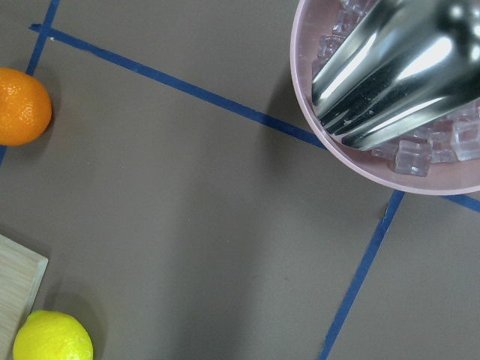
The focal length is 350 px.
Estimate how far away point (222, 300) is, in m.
0.359
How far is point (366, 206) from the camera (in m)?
0.335
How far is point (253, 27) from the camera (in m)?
0.342
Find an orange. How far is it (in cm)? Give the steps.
Location: (25, 104)
Endpoints: (25, 74), (25, 142)
Size in pixels = 142 - 74 = 68 px
True size ~ 6.7 cm
Depth = focal length * true size / size in pixels = 350 * 6.7 / 68 = 34.5 cm
